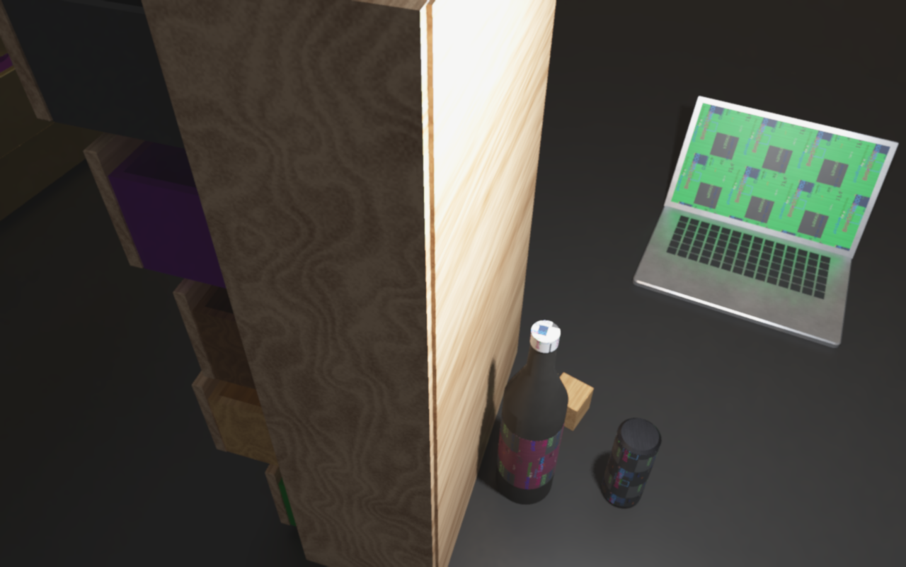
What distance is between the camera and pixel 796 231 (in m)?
1.32

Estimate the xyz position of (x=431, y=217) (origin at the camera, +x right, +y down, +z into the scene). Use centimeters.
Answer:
(-1.4, -4.2, 47.5)

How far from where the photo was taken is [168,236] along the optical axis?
1.980 feet

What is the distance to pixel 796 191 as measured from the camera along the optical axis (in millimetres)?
1309

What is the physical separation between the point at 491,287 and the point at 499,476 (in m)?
0.32

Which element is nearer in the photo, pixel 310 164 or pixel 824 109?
pixel 310 164

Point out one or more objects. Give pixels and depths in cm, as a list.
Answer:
- can (631, 461): 89.3 cm
- laptop (766, 218): 133.5 cm

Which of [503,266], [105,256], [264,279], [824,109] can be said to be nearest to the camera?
[264,279]

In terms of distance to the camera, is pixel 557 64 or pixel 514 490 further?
pixel 557 64

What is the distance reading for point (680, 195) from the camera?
54.37 inches

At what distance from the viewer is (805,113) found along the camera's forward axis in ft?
5.39

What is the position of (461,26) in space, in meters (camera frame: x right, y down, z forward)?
(0.005, -0.150, 0.435)

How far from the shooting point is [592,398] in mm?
1095

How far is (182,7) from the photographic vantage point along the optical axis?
411 millimetres

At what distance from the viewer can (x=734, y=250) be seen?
4.290ft

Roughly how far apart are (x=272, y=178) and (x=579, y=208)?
0.99 meters

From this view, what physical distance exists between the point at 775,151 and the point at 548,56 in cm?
69.7

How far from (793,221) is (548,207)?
0.43 metres
